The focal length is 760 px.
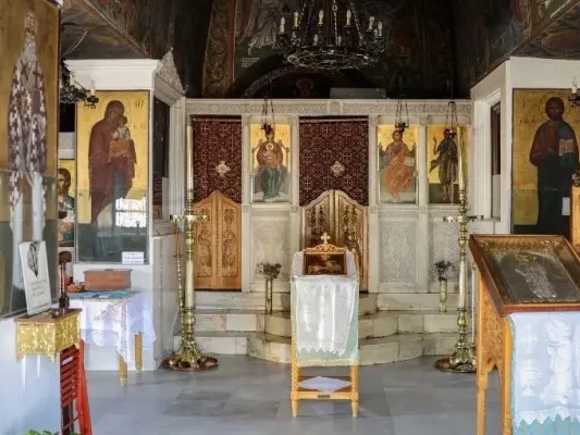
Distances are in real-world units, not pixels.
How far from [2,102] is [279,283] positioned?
18.7ft

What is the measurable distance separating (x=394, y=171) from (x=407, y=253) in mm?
1041

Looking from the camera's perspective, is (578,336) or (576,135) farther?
(576,135)

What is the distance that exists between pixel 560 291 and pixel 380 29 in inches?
122

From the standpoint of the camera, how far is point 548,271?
14.1ft

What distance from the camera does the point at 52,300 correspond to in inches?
188

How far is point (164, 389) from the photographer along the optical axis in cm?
678

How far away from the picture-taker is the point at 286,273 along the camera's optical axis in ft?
31.1

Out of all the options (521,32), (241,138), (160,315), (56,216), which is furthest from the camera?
(241,138)

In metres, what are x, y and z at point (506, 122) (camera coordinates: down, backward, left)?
(-0.92, -7.21, -2.08)

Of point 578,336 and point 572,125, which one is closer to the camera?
point 578,336

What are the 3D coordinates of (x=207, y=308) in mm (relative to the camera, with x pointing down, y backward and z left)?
(1099, -9214, 997)

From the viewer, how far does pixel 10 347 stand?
414 centimetres

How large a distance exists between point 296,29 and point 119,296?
2842 millimetres

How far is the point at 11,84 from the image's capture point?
4.18 meters

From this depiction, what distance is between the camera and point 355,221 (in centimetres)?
939

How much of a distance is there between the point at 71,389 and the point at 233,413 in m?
1.93

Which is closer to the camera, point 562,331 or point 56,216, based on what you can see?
point 562,331

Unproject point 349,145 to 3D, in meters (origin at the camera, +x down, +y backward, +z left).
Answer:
(-0.90, -9.38, -0.74)

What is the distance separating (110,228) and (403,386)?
10.6ft

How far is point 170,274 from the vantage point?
8359mm

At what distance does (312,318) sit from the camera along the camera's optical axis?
558 centimetres

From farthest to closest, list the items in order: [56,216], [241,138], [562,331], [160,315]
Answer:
[241,138] > [160,315] > [56,216] > [562,331]
